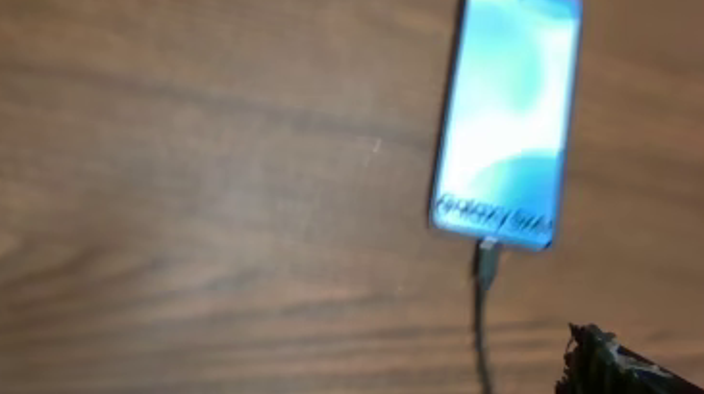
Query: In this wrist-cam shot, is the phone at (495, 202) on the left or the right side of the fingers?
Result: right
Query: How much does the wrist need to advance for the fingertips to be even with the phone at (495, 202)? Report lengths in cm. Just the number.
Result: 23.0
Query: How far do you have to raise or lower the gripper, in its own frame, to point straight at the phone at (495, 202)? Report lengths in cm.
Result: 11.1 down
